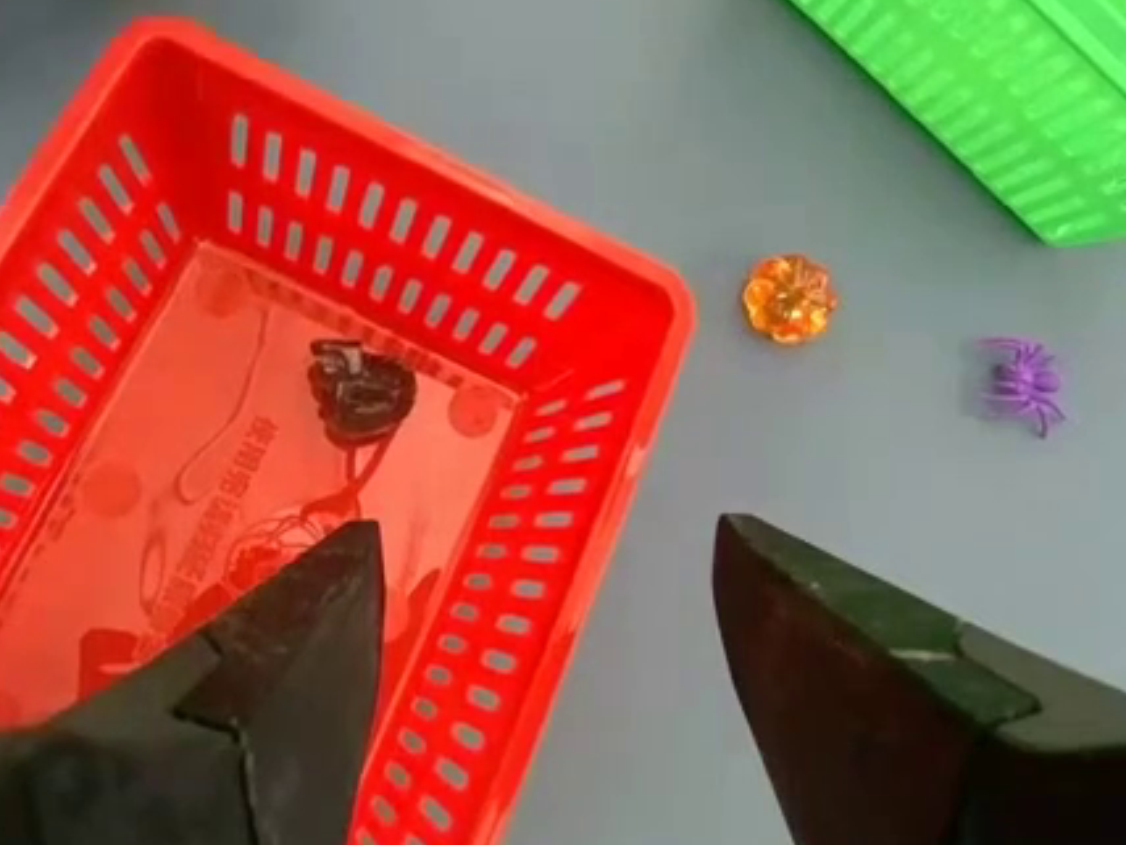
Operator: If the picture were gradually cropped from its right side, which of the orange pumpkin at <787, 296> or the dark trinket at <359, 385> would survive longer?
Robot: the dark trinket
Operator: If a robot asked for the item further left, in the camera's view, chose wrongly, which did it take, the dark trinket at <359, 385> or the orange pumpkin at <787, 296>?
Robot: the orange pumpkin
